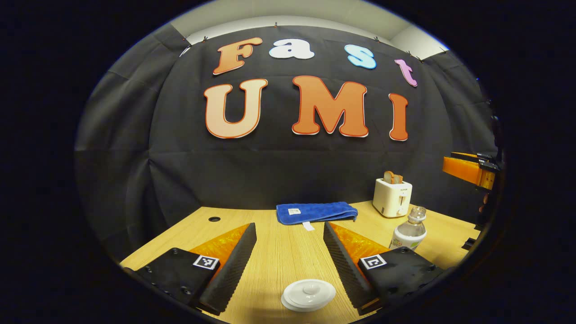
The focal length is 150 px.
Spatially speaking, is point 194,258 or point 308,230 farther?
point 308,230

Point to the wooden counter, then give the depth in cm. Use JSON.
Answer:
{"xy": [288, 252], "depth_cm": 35.6}

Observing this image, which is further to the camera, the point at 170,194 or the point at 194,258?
the point at 170,194

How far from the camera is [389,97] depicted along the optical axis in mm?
529

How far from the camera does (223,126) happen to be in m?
0.594

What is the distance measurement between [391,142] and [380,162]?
0.128 metres

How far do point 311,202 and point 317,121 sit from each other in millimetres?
432

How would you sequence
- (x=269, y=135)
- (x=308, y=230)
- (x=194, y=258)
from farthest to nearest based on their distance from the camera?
(x=269, y=135), (x=308, y=230), (x=194, y=258)

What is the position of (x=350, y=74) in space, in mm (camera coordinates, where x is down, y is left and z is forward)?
(-523, -319, 545)

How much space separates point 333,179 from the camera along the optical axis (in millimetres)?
639

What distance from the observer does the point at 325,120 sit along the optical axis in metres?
0.582

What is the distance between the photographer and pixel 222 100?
56.7 cm

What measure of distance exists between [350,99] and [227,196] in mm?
801

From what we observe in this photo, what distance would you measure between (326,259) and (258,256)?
0.623 feet

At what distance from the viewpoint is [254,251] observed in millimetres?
349

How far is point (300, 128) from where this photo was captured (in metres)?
0.598

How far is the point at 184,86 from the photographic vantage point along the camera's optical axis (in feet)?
1.677

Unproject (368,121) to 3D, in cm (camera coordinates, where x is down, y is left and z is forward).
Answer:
(-22.7, -37.5, 56.4)
